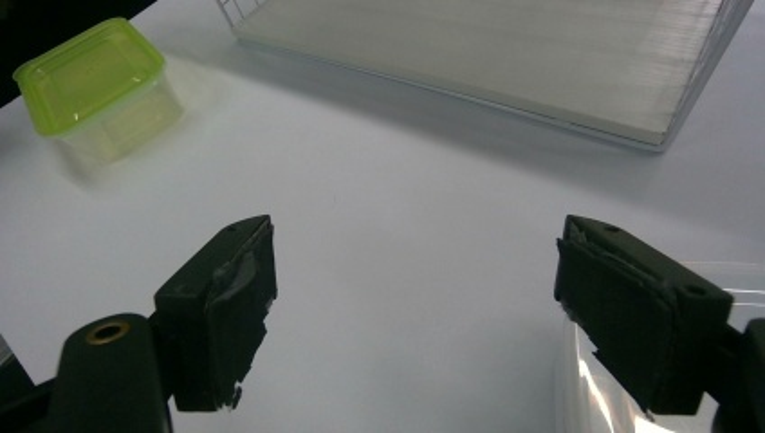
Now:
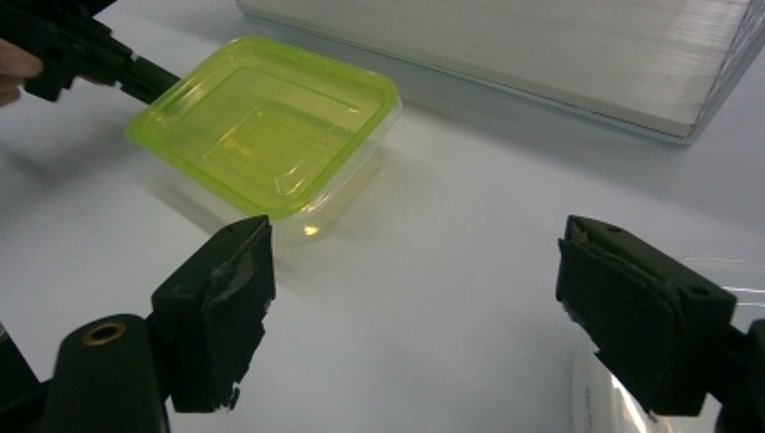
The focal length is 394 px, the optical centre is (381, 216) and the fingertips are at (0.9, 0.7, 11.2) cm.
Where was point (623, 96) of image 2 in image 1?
[599, 107]
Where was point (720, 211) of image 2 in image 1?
[696, 216]
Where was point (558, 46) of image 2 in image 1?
[537, 61]
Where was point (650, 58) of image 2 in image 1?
[624, 71]
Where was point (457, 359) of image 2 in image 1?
[444, 365]
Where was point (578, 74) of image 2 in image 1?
[556, 88]
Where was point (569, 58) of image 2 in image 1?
[548, 72]
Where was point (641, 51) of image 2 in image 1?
[615, 64]
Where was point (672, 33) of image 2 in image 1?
[643, 46]
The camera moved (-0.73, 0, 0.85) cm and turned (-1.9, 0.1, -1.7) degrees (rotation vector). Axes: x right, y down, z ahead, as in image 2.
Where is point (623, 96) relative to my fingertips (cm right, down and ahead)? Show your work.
In image 1: (599, 107)
Lens distortion: small, but the parallax is too slight for a reliable depth
Depth ≈ 23.3 cm
Right of the camera = (x − centre x) × depth / focal length = (623 − 381) × 23.3 / 394 = 14.3 cm
Down from the camera = (y − centre y) × depth / focal length = (96 − 216) × 23.3 / 394 = -7.1 cm
From the fingertips = (right, down, depth) − fingertips = (14.3, -7.1, 23.3) − (0.9, 0.7, 11.2) = (13.4, -7.8, 12.1) cm
Would closing now pinch that exact spot? no
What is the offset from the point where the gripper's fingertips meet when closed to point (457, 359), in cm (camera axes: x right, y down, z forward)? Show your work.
In image 1: (444, 365)
Lens distortion: small
Without the rotation = (444, 365) rotated by (1.9, -0.1, 1.7) degrees = (438, 352)
Disparity in x = 438 − 457 = -19 px
Pixels from centre = 438 − 381 = 57 px
Depth = (focal length × move right − pixels from centre × move ahead) / disparity = (394 × (-0.73) − 57 × 0.85) / (-19) = (-287.62 − 48.45) / (-19) = -336.07 / (-19) = 17.7 cm
Right of the camera = (x − centre x) × depth / focal length = (457 − 381) × 17.7 / 394 = 3.4 cm
Down from the camera = (y − centre y) × depth / focal length = (359 − 216) × 17.7 / 394 = 6.4 cm
From the fingertips = (right, down, depth) − fingertips = (3.4, 6.4, 17.7) − (0.9, 0.7, 11.2) = (2.5, 5.7, 6.5) cm
Would closing now pinch that exact spot? no
